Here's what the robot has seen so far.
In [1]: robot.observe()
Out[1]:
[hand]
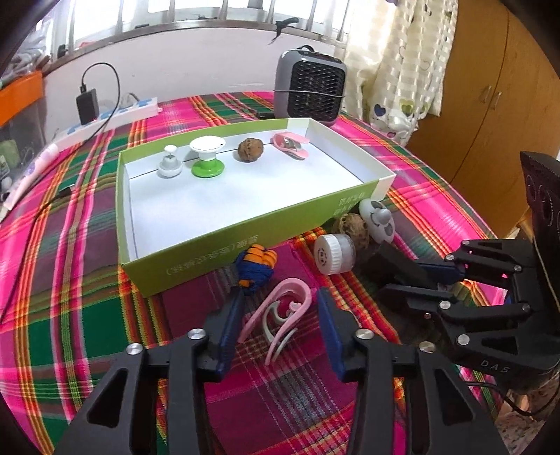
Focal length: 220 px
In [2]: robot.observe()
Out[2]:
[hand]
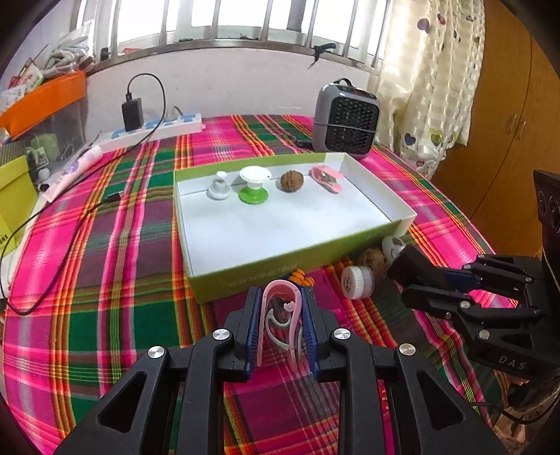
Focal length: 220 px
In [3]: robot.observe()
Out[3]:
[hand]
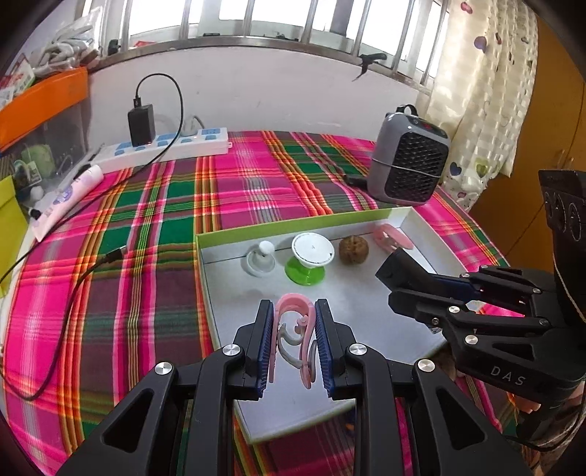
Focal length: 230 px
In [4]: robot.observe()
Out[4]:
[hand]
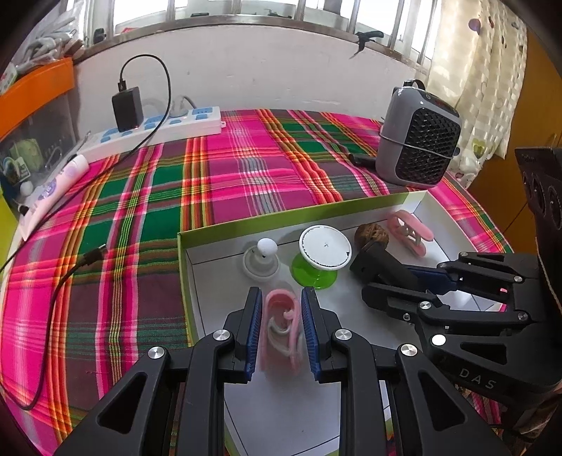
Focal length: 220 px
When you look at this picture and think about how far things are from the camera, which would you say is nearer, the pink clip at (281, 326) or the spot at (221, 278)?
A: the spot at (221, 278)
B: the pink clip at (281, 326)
B
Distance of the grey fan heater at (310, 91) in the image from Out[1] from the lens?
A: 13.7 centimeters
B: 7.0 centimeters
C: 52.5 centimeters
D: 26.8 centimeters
D
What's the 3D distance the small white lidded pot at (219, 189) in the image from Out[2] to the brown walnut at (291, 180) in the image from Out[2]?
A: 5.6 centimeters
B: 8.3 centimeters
B
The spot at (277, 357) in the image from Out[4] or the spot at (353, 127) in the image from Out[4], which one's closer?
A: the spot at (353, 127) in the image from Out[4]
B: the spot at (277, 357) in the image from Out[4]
B
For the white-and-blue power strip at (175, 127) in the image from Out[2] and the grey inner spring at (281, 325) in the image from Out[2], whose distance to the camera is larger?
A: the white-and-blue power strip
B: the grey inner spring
A
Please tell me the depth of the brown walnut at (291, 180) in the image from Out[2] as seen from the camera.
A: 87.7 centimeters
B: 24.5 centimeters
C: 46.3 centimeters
B
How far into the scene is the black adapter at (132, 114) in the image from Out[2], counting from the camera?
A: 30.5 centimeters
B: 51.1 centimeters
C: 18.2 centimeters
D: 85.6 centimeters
A
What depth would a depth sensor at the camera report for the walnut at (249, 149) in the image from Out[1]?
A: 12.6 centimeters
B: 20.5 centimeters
B
